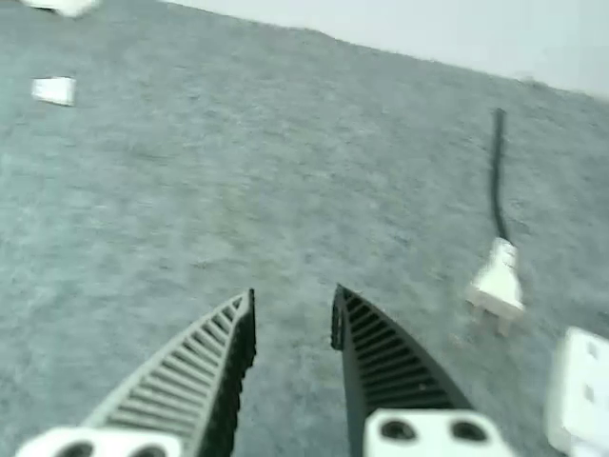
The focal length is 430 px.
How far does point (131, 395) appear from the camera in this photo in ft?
0.277

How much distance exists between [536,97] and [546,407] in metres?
0.162

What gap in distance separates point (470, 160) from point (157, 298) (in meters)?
0.156

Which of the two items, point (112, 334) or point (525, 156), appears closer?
point (112, 334)

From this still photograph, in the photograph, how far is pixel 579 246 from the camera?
20.0 cm

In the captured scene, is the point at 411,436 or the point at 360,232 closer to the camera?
the point at 411,436

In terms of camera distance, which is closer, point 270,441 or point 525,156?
point 270,441

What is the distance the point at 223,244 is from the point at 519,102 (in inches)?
7.00

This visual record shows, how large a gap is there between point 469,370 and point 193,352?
11.4 centimetres

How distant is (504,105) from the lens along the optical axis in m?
0.230

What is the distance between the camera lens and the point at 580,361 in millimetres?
157

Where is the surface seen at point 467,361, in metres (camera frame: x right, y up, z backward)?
(0.065, -0.051, -0.165)

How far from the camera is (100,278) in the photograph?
0.509 feet

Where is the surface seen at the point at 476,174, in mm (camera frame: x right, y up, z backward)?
(86, 24, -207)

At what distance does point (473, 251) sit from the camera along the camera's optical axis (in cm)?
18.7

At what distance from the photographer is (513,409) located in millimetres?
160

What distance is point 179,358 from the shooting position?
94mm

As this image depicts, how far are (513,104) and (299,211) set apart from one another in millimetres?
139

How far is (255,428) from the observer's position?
0.461 feet

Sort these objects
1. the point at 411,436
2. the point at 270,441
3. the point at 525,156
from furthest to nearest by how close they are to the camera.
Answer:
the point at 525,156 > the point at 270,441 > the point at 411,436

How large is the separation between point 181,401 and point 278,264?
0.088m

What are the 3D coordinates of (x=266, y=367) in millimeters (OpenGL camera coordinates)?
(-10, -49, -149)

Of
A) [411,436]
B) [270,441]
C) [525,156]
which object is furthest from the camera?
[525,156]
